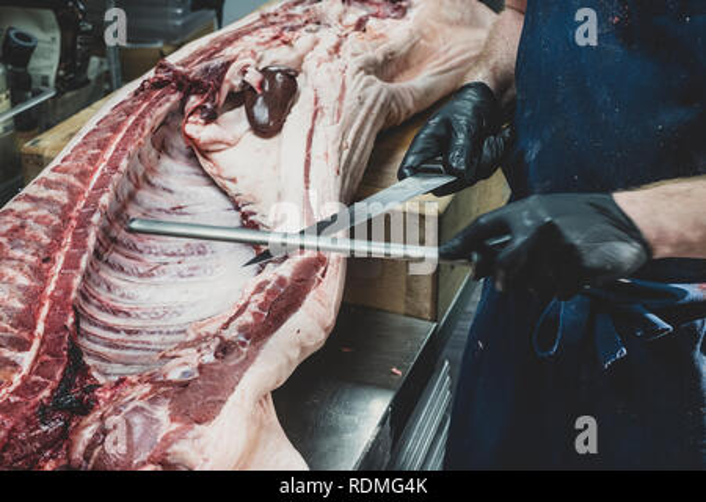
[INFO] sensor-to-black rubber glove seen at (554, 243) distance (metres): 1.019
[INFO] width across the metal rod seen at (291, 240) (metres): 0.014
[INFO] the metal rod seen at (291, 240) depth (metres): 1.030
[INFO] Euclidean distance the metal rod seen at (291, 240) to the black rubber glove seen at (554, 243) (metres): 0.230
